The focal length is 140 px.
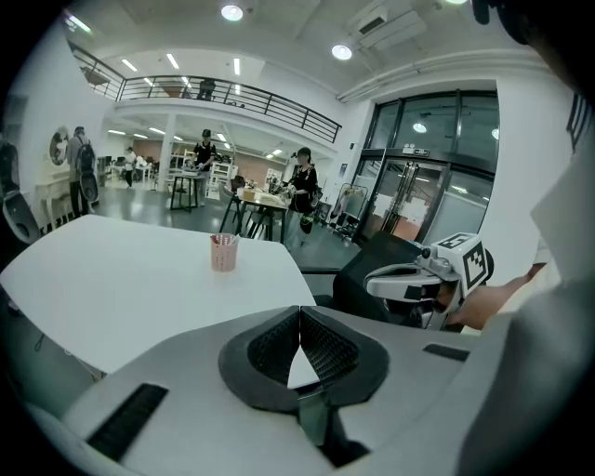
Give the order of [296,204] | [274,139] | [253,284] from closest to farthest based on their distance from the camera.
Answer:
[253,284] → [296,204] → [274,139]

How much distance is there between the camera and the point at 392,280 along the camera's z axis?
163mm

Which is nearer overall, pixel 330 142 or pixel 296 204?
pixel 296 204

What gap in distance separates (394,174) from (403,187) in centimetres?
48.2

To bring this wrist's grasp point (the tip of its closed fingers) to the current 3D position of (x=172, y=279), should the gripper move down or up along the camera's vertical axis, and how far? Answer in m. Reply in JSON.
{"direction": "down", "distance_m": 0.068}

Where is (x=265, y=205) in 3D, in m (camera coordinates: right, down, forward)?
(-0.405, -0.372, 1.663)

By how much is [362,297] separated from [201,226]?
2576 mm

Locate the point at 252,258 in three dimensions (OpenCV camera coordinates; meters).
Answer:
(-0.183, 0.089, 0.536)

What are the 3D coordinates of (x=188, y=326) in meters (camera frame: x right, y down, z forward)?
(-0.234, 0.192, 0.222)

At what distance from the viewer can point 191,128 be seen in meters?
3.68

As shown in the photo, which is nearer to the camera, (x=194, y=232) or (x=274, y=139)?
(x=194, y=232)

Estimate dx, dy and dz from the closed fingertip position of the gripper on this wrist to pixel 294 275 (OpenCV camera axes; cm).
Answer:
(-2.5, 9.7, 41.4)

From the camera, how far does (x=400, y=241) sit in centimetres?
65.5

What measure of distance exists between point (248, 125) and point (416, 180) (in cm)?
469.5

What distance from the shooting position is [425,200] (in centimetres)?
226.9

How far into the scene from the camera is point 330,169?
477.7 centimetres

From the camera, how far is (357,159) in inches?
153.77

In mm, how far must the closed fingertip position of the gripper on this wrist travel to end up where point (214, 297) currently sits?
326

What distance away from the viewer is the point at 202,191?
2983 millimetres

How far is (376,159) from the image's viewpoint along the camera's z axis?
3.46 metres

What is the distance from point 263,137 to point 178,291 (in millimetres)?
6024

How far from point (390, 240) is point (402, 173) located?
3196mm

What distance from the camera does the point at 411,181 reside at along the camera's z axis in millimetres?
2519

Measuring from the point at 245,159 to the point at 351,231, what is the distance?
5.04 meters

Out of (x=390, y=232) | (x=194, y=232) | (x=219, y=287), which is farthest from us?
(x=390, y=232)

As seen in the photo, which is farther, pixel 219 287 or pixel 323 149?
pixel 323 149

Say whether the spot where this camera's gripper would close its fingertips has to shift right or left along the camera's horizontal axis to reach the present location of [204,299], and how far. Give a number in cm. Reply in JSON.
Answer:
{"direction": "left", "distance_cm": 24.6}
